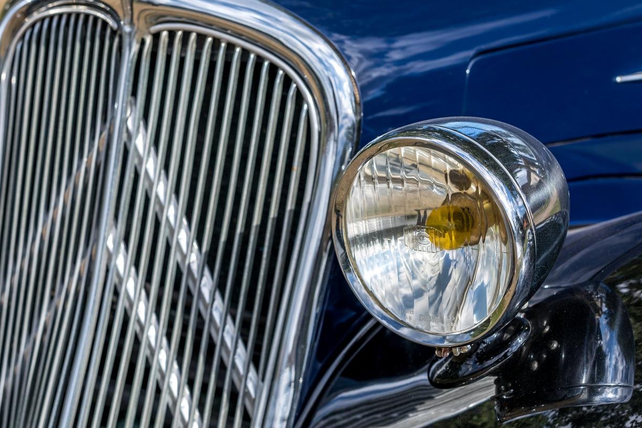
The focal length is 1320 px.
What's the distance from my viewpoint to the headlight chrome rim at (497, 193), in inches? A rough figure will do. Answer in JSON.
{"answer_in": 49}
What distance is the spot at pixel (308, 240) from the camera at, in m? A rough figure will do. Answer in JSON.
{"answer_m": 1.48}
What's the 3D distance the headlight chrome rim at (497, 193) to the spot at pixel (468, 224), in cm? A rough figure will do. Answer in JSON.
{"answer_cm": 6}
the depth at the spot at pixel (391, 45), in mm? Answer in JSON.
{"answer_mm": 1499}
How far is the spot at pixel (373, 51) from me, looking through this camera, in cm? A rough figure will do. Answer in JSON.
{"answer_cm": 149}
